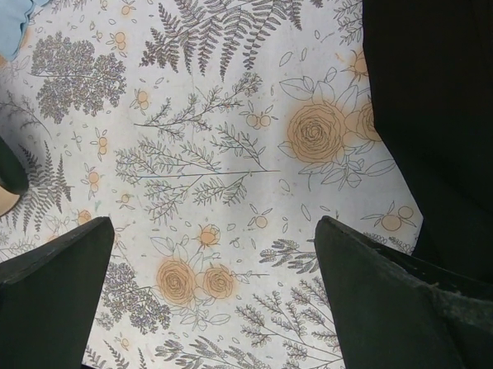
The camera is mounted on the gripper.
Input: tcp to the small light-blue cloth at (0, 36) along the approach axis, how far
Measure in mm. Tell me briefly.
Output: About 292 mm along the axis.
Input: What's the horizontal offset of the small light-blue cloth at (0, 36) from the tool tip in this view? Measure in mm. Tell me briefly.
Output: Something like 237 mm to the left.
